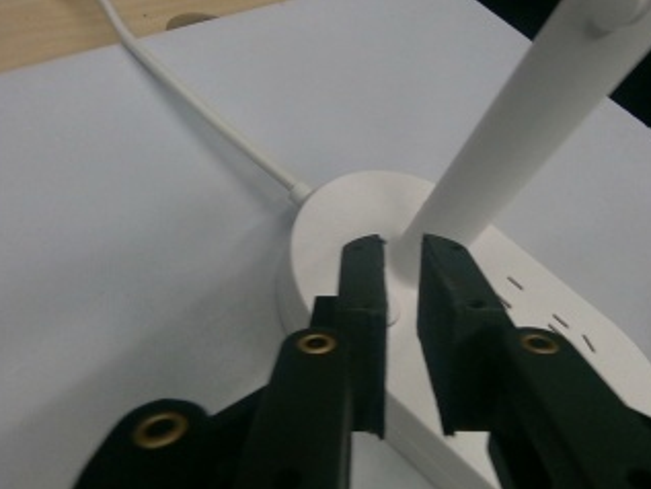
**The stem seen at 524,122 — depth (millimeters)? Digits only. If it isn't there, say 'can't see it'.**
110

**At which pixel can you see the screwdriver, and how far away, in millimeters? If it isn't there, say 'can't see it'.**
can't see it

